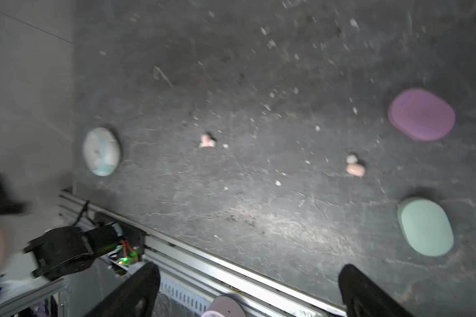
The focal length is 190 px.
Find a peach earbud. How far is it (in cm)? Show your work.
Location: (355, 170)
Edges: (346, 157), (361, 176)
Size in pixels = sqrt((361 - 346)**2 + (176 - 157)**2) = 24 px
True size ~ 3.0 cm
Distance = focal length * true size / size in pixels = 190 * 3.0 / 24 = 23.8 cm
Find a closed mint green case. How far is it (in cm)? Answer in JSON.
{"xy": [425, 226], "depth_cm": 20.4}
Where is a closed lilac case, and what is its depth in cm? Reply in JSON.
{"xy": [421, 114], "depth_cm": 20.1}
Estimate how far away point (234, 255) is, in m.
0.340
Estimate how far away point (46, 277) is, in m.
0.328
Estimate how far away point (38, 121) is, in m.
0.544
